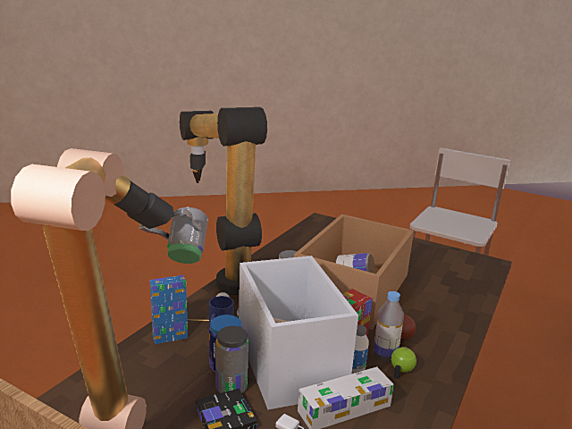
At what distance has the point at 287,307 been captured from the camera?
1446mm

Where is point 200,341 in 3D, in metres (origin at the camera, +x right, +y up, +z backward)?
(-0.229, -0.341, -1.403)

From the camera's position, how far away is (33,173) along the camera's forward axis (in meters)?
0.700

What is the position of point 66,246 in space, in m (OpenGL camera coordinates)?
(-0.306, -0.044, -0.731)

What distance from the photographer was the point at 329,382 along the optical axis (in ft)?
3.879

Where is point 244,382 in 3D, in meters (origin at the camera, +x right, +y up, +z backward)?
(-0.096, -0.391, -1.215)

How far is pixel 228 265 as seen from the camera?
64.54 inches

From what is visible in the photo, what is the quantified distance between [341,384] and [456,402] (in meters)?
0.288

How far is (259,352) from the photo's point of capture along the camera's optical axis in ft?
4.001

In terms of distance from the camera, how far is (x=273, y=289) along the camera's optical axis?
1.410 m

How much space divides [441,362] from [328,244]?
0.549m

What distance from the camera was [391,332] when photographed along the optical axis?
1.328 meters

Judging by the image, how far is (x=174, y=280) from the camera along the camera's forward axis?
1.350m

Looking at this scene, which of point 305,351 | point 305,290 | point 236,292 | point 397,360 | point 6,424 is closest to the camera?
point 6,424

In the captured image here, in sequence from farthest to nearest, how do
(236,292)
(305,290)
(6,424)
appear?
(236,292) → (305,290) → (6,424)

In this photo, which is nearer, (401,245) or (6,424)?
(6,424)

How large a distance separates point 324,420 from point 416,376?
305mm

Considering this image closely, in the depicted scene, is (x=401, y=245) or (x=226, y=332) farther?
(x=401, y=245)

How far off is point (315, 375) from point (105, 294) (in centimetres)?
56.1

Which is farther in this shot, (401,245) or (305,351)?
(401,245)

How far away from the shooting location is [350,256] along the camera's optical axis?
5.460 ft

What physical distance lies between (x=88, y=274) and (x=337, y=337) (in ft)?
1.947

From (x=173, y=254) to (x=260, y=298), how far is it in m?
0.221
